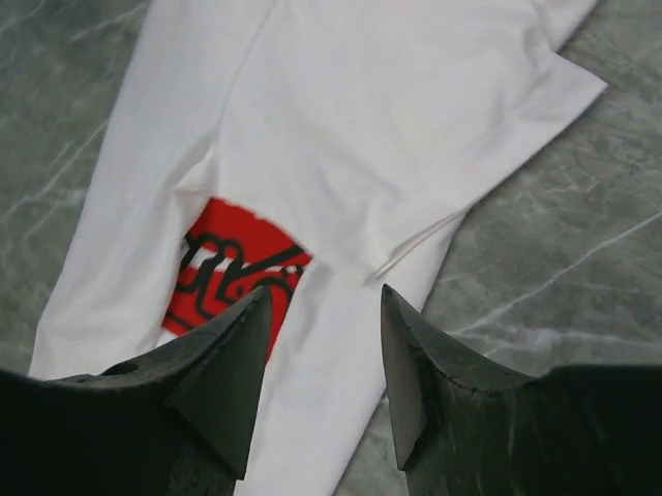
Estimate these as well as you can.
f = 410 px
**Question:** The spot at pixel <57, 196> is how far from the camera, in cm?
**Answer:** 36.1 cm

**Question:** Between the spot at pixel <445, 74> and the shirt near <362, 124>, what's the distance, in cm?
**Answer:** 5.7 cm

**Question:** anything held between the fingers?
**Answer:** no, nothing gripped

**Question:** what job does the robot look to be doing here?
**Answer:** probably folding or handling a garment

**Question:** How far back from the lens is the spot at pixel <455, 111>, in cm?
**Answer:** 24.2 cm

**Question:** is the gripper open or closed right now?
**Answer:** open

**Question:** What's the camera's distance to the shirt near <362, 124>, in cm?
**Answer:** 26.1 cm

